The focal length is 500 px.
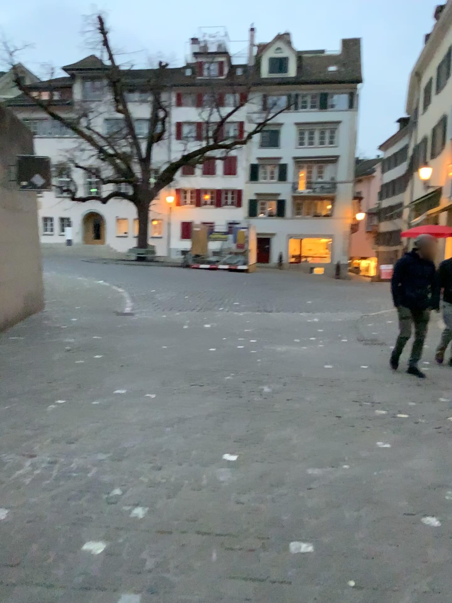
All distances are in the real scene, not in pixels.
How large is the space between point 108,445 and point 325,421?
5.85 ft

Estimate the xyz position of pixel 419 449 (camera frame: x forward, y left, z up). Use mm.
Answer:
(3639, -1420, -1134)

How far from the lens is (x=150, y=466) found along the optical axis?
3.10 meters

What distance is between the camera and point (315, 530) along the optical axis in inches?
98.0

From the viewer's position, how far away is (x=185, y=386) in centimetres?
486

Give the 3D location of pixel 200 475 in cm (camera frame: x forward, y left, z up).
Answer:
(302, 15, -110)

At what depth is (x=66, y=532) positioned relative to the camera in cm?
234

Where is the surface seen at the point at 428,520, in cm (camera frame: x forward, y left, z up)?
(266, -109, -120)

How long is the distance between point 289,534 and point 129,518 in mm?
798

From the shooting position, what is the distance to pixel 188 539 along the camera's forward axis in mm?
2346

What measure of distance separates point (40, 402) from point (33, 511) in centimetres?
175

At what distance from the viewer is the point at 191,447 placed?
3432mm

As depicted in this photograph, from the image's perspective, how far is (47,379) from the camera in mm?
4762

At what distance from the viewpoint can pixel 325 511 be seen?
2.68 meters

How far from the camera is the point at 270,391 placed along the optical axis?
4.87 metres

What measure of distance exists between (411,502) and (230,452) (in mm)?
1172
